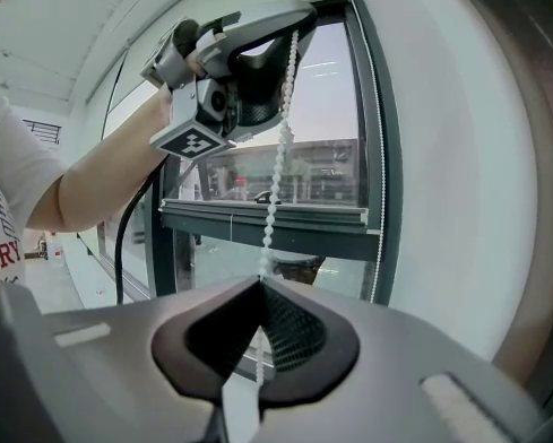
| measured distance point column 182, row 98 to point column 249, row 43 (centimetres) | 7.8 |
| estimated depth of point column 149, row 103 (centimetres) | 12.8 |
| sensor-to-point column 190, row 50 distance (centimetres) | 10.2 |
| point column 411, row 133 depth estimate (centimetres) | 29.5 |
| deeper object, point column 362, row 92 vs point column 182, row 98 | point column 362, row 92 |
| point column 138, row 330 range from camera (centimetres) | 4.5 |
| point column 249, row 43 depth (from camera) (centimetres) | 9.9 |
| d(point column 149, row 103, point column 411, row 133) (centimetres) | 47.4 |
